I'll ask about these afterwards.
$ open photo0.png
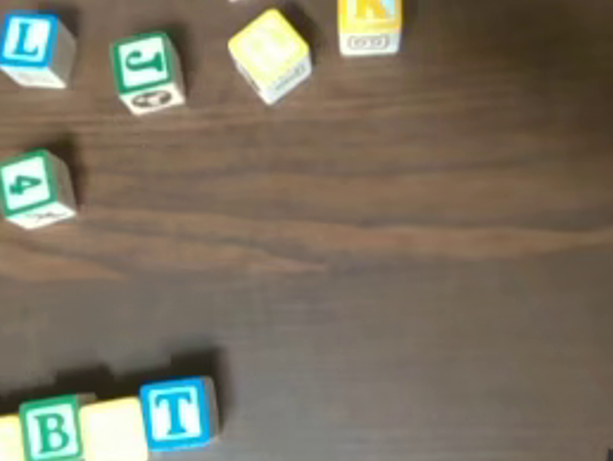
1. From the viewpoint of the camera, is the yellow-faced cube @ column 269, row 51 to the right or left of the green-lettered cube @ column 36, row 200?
right
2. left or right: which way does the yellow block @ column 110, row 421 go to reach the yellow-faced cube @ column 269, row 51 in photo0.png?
right
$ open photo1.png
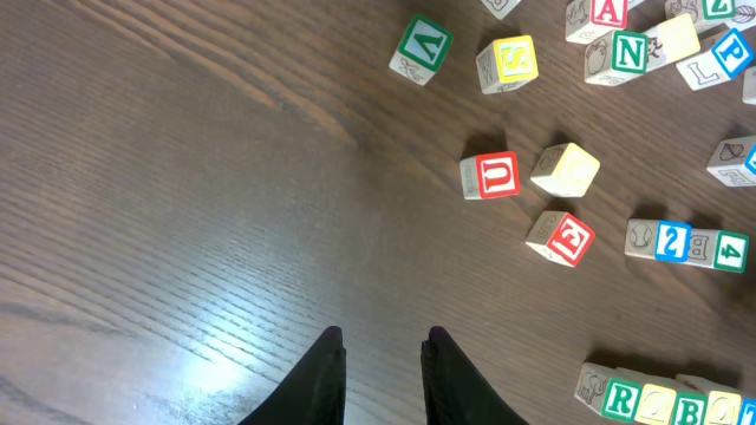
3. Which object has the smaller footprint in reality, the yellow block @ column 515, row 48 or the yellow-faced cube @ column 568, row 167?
yellow block
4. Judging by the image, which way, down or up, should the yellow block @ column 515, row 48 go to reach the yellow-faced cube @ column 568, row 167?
down
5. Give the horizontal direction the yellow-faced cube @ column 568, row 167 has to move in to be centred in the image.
left
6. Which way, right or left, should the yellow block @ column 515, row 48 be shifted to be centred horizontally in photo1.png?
left
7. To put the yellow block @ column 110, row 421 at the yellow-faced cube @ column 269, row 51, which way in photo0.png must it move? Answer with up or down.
up
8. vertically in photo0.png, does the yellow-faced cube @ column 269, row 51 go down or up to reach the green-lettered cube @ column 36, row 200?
down
